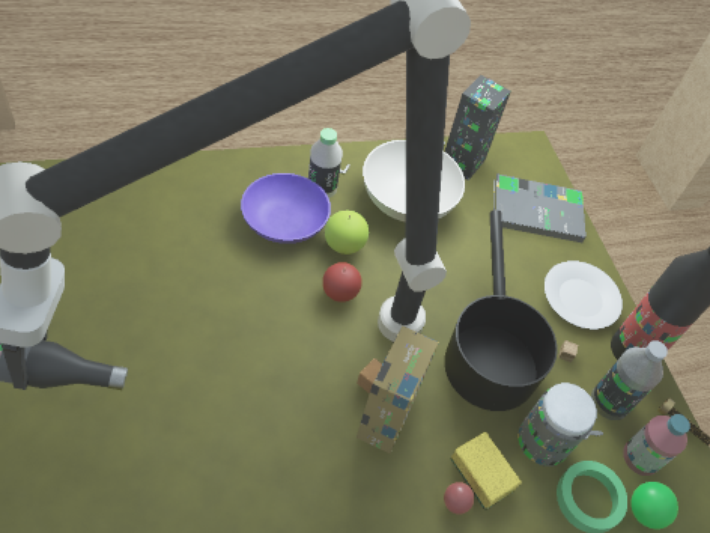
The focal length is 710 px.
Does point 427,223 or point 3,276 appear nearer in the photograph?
point 3,276

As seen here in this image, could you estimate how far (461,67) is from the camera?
2.689m

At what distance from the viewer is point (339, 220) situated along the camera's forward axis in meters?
1.266

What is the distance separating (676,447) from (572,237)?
0.488 metres

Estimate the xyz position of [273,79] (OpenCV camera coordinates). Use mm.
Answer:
(-77, -180, 694)

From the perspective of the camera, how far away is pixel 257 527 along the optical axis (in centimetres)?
101.2

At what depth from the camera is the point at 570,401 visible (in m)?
1.037

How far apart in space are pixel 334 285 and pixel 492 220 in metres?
0.303

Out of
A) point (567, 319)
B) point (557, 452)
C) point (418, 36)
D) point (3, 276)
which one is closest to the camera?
point (418, 36)

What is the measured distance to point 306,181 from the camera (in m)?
1.354

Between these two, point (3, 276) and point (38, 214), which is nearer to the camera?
point (38, 214)

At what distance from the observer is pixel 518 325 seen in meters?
1.222

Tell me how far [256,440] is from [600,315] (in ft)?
2.164

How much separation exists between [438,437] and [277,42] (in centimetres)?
190.0

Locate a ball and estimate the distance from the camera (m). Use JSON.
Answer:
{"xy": [459, 497], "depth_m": 1.022}

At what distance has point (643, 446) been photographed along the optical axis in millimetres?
1077

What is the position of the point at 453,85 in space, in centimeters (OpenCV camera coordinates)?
(37.0, -67.5, 261.9)

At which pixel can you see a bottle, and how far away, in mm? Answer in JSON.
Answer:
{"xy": [674, 300], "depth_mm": 1076}

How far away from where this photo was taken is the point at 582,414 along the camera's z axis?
1.026 meters
